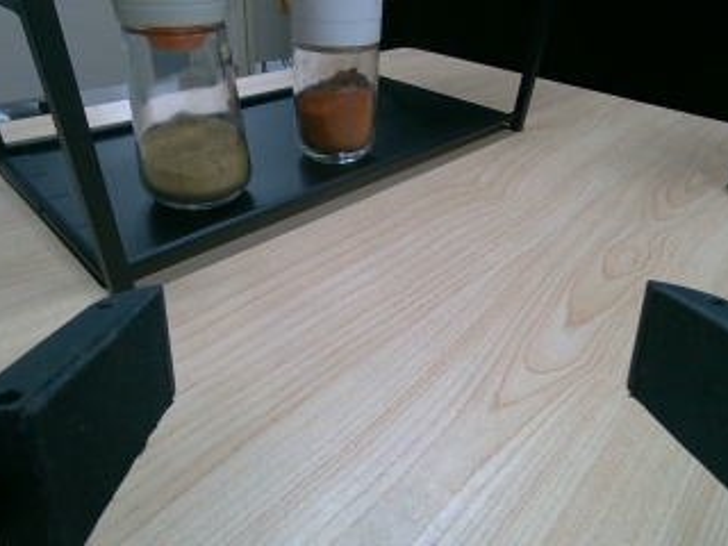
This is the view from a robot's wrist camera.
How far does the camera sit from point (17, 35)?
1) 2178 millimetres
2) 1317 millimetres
2) 1317 millimetres
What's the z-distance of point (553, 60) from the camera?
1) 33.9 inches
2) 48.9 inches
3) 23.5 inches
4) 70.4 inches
1) 33.9 inches
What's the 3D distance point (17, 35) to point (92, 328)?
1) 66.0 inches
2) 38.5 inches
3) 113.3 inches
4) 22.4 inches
1) 66.0 inches
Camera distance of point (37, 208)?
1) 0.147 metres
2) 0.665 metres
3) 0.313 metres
3) 0.313 metres
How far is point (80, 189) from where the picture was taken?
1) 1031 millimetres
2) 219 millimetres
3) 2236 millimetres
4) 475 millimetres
2) 219 millimetres
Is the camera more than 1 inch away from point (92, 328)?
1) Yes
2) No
1) Yes
